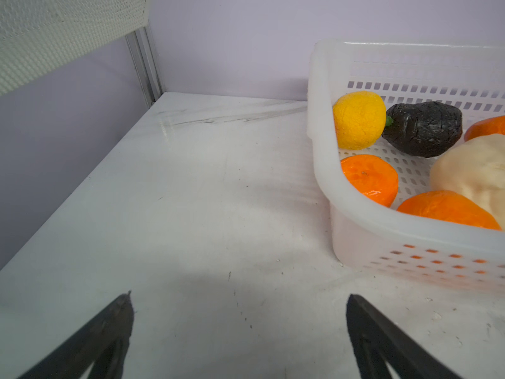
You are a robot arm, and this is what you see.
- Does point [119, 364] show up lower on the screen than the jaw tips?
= yes
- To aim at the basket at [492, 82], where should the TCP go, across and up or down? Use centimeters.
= 26.3 to the right; 8.0 up
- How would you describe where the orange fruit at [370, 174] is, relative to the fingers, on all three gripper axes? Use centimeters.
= 11.3 to the right; 1.4 up; 10.7 forward
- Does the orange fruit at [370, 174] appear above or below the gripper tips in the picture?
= above
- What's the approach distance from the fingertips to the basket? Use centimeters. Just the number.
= 17.8
